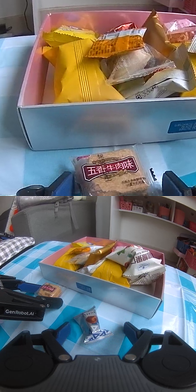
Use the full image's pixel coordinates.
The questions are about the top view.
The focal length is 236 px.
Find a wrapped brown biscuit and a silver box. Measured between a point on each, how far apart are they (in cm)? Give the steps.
Wrapped brown biscuit: pixel (111, 178), depth ≈ 14.5 cm
Silver box: pixel (150, 122), depth ≈ 17.3 cm
Offset in the image plane ≈ 4.4 cm
Depth offset = 17.3 − 14.5 = 2.8 cm
Straight-line distance = √(offset in the image plane² + depth offset²) = √(4.4² + 2.8²) = 5.2 cm
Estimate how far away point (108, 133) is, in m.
0.174
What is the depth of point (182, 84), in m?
0.182
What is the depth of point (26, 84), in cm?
16.7
